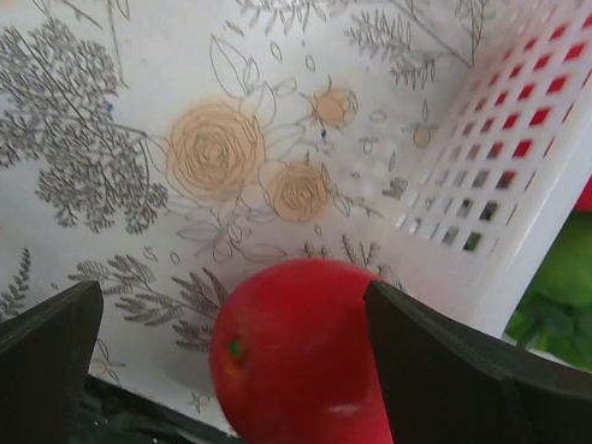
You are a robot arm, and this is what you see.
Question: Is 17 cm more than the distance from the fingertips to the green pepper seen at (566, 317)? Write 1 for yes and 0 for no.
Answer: 1

